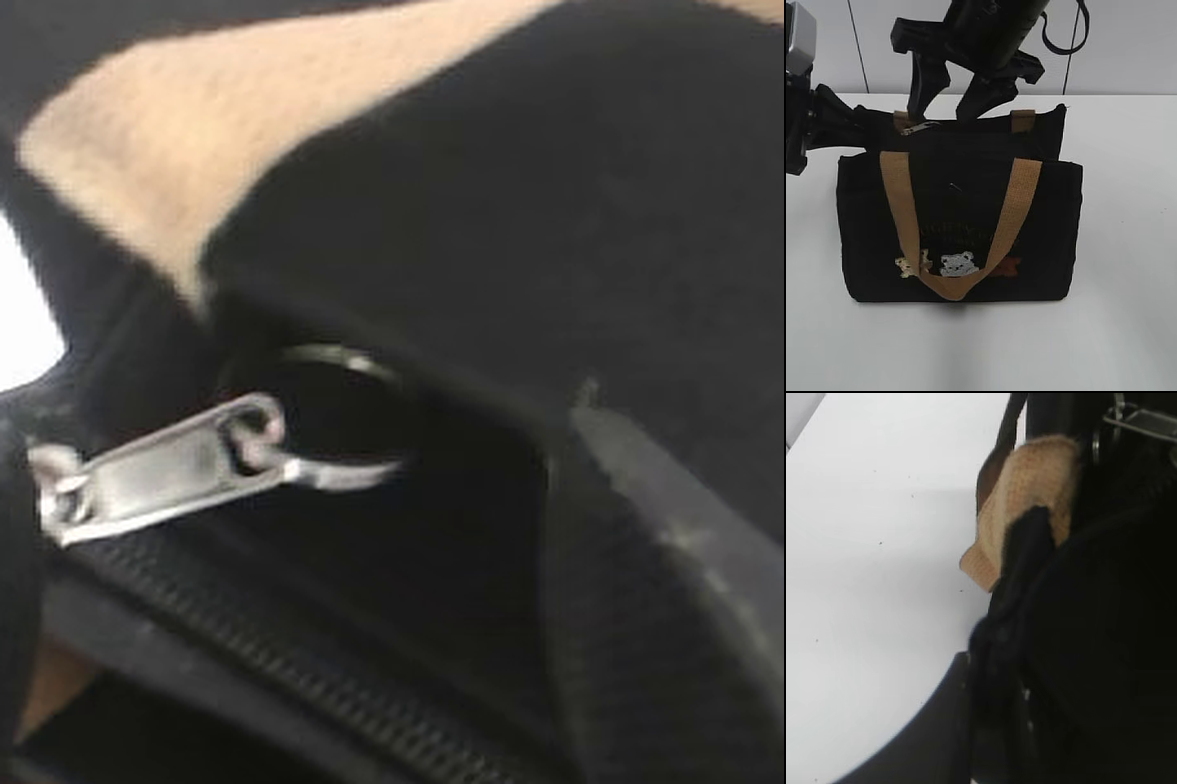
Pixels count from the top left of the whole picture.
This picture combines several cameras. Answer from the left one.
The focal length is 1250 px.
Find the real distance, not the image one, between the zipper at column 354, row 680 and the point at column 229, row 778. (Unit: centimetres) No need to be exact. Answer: Approx. 3 cm
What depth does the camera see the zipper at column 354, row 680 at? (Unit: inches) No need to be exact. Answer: Approx. 5 in
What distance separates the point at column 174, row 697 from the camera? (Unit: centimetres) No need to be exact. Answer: Approx. 15 cm
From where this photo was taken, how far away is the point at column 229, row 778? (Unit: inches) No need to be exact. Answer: Approx. 6 in
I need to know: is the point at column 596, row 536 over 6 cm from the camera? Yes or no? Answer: Yes
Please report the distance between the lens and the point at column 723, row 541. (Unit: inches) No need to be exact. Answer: Approx. 4 in
